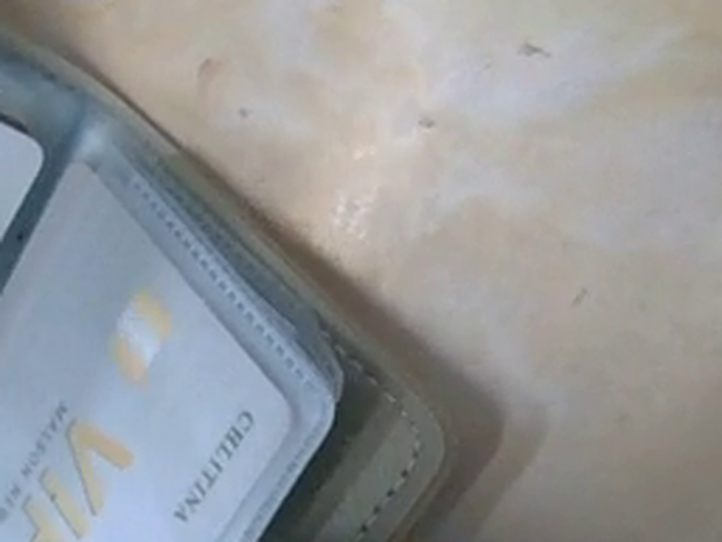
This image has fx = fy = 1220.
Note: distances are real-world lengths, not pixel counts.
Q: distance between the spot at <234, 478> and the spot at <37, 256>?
about 0.048 m
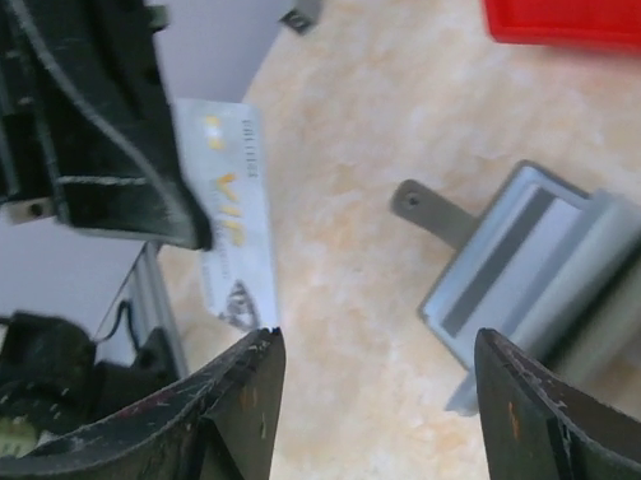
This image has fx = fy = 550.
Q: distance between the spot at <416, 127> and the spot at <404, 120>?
about 0.018 m
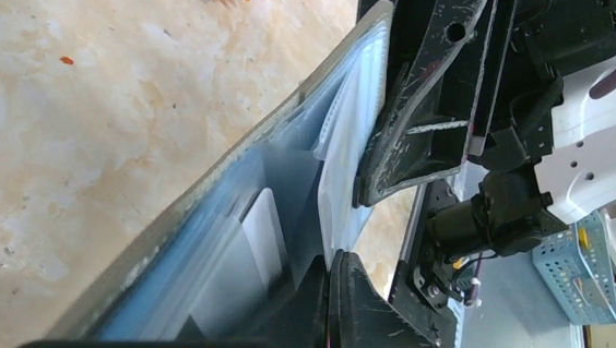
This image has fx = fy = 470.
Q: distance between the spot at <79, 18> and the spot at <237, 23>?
about 0.148 m
